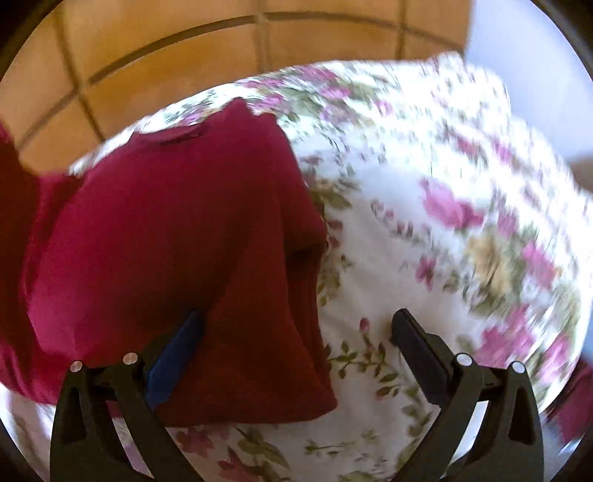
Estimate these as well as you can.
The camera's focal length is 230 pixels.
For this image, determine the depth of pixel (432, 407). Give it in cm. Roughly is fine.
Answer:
8cm
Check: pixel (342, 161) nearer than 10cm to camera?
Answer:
No
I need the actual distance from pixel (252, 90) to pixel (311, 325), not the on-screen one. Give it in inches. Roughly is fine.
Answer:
13in
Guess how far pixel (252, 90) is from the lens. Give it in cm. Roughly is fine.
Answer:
29cm
